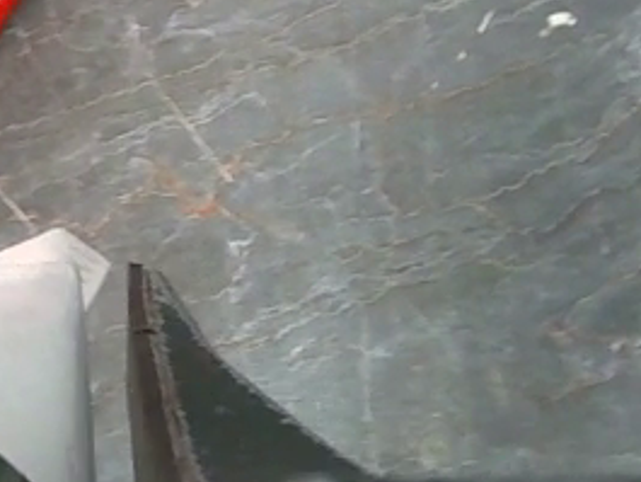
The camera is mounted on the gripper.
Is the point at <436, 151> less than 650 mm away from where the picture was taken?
yes
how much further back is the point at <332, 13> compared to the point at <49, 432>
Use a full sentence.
The depth gap between the point at <49, 432> and the farther point at <332, 13> is 287 mm.
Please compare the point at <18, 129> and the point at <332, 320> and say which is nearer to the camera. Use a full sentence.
Of the point at <18, 129> and the point at <332, 320>, the camera is closer to the point at <332, 320>.
